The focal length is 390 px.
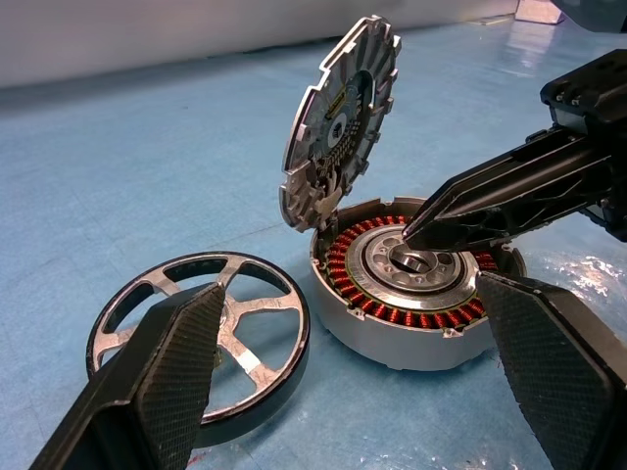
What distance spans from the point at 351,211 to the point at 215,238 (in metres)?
0.078

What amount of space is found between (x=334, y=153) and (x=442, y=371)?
3.97 inches

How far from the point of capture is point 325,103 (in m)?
0.119

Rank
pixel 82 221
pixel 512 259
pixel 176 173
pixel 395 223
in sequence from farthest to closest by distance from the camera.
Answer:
pixel 176 173 → pixel 82 221 → pixel 395 223 → pixel 512 259

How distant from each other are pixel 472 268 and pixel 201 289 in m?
0.120

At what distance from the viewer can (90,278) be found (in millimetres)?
187

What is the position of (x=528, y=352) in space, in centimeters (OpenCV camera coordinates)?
(4.5, 2.4, 8.0)

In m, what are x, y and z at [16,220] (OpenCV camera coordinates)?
(-0.170, -0.011, 0.216)

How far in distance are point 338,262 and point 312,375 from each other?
0.157 feet

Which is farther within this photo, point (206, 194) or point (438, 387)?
point (206, 194)

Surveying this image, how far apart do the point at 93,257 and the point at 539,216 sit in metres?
0.206

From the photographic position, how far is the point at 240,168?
26.8 cm

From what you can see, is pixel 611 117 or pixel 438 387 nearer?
pixel 611 117

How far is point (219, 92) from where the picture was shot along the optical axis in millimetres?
382

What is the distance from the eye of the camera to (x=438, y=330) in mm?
135

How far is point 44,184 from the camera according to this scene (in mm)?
245

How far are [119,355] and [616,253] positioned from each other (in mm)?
265

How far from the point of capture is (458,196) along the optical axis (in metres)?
0.150

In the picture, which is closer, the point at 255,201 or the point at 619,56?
the point at 619,56

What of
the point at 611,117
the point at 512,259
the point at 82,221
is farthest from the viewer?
the point at 82,221

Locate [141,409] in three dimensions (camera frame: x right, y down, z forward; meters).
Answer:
(-0.027, 0.027, 0.061)

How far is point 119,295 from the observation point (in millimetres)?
146

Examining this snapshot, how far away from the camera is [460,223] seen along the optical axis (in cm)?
14.6
